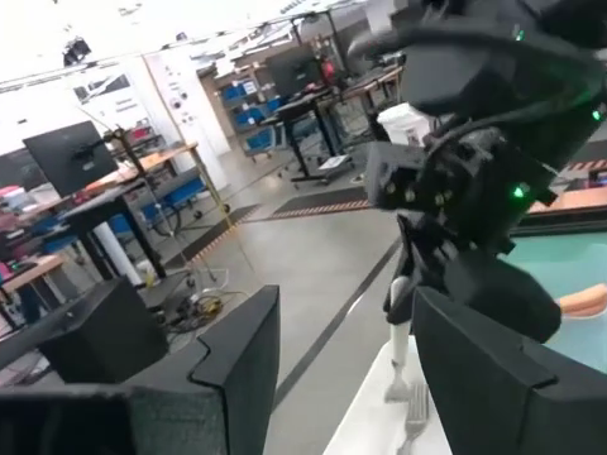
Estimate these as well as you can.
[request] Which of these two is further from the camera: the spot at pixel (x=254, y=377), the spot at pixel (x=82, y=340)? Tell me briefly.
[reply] The spot at pixel (x=82, y=340) is further away.
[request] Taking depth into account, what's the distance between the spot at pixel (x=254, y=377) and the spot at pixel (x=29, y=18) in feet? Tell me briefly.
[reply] Best guess: 19.0 ft.
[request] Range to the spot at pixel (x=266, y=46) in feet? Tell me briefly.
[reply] The spot at pixel (x=266, y=46) sits about 17.6 ft away.
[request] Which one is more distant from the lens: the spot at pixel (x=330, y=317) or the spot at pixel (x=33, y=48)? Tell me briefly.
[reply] It's the spot at pixel (x=33, y=48).
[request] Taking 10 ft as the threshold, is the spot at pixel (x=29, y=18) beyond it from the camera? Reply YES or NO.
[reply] YES.
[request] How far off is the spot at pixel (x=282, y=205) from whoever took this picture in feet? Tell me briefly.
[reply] I'd estimate 14.6 ft.
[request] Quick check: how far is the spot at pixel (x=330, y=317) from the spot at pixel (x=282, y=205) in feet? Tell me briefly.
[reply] Roughly 7.7 ft in a straight line.
